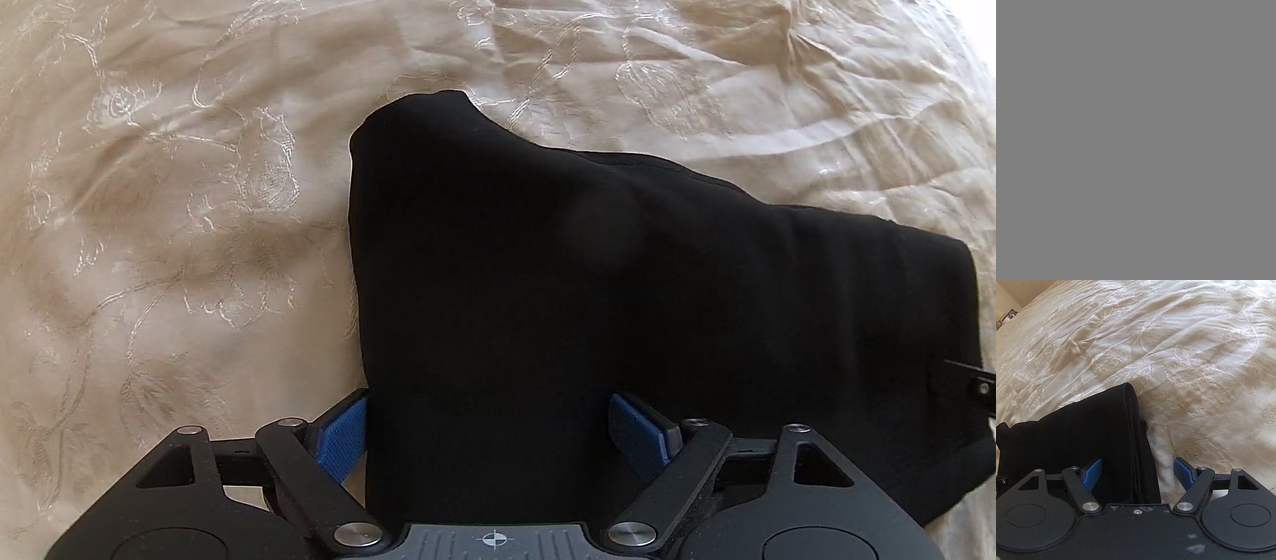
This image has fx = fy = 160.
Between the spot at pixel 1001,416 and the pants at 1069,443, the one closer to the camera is the pants at 1069,443.
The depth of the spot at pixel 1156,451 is one hundred fifty-eight millimetres.
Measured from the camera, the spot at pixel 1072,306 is three hundred seventy-three millimetres away.
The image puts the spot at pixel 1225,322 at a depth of one hundred seventy-two millimetres.
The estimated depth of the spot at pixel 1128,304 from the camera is two hundred sixty-seven millimetres.
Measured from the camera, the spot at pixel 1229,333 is one hundred sixty-three millimetres away.
